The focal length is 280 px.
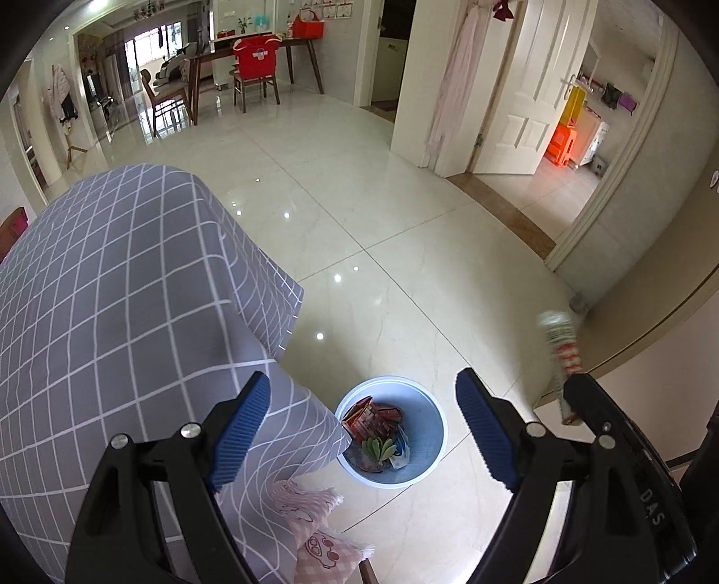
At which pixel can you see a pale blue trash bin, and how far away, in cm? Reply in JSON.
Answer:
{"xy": [423, 431], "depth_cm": 63.4}

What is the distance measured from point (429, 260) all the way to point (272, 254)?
0.660 metres

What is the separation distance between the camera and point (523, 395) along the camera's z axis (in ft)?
2.796

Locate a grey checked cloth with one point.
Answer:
(113,292)

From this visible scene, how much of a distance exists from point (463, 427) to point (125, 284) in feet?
2.979

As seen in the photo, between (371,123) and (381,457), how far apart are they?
2.363 meters

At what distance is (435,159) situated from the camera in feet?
5.049

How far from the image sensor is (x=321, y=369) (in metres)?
0.850

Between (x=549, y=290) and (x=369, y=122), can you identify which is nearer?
(x=549, y=290)

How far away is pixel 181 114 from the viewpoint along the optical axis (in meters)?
2.131

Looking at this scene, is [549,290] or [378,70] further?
[378,70]

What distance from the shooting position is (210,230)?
7.08 inches

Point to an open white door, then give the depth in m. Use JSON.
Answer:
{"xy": [517, 112], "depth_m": 1.295}

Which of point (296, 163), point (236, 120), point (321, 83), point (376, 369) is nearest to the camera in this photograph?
point (376, 369)

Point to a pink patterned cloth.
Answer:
(315,539)

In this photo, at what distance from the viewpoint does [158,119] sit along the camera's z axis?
205.2cm

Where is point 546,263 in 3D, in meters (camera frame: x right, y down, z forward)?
(1.008, -0.207, 1.252)

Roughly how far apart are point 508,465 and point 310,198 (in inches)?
55.56

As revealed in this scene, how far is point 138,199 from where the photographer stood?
0.195 meters

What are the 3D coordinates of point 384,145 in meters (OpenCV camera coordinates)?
(0.171, -1.112, 1.755)

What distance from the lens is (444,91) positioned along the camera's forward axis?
3.715ft
